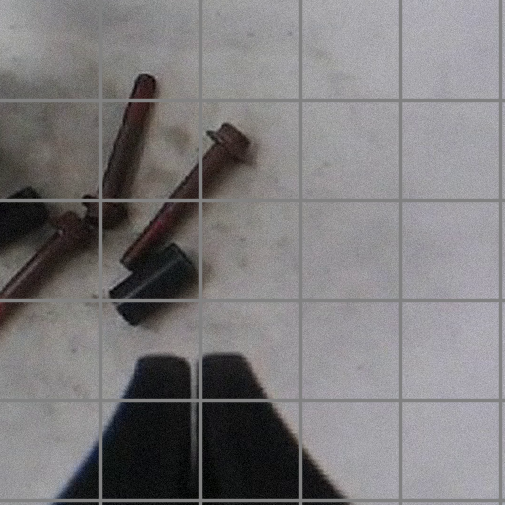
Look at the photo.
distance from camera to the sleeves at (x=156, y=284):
0.374 m
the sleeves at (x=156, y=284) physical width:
0.018 m
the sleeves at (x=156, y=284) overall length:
0.037 m
